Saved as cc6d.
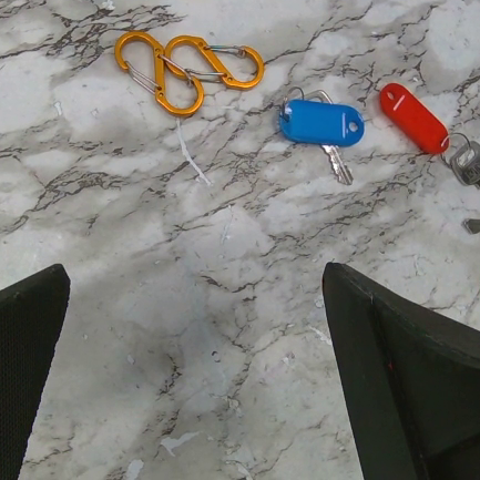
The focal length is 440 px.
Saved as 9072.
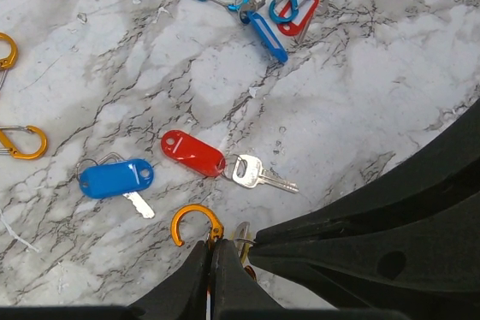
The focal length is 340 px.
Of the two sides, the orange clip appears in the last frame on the left.
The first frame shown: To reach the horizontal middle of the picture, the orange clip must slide right.
